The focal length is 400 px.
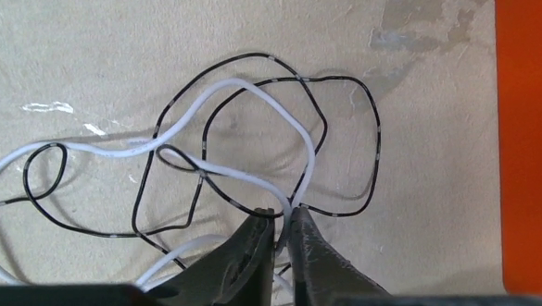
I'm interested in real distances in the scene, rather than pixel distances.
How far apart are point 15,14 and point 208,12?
70 mm

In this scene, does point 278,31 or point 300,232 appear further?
point 278,31

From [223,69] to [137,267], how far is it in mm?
91

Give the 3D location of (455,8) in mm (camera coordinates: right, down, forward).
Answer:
(84, -66, 173)

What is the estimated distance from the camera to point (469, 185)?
0.188m

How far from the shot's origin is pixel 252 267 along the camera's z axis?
8.8 cm

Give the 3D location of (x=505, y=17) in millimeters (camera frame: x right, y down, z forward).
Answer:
(106, -61, 170)

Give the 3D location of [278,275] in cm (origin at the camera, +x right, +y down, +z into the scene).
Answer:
(0.3, 4.0, 13.0)

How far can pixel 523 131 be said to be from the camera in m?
0.170

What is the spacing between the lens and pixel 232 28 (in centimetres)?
16.3

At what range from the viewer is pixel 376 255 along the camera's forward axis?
187mm

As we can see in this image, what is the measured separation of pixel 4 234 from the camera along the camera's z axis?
0.164 m

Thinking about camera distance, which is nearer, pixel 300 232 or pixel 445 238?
pixel 300 232

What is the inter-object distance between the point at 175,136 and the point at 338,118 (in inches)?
2.74

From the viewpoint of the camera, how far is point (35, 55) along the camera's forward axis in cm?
15.5

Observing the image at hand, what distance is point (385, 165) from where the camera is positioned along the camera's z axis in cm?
18.0

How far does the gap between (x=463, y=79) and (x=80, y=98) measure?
16.5 centimetres

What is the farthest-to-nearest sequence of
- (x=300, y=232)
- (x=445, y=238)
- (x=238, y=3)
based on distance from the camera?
(x=445, y=238), (x=238, y=3), (x=300, y=232)

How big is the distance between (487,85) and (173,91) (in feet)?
0.469

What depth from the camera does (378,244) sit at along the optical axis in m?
0.186

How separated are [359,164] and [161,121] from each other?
3.44 inches

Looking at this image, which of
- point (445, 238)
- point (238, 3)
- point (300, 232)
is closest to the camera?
point (300, 232)
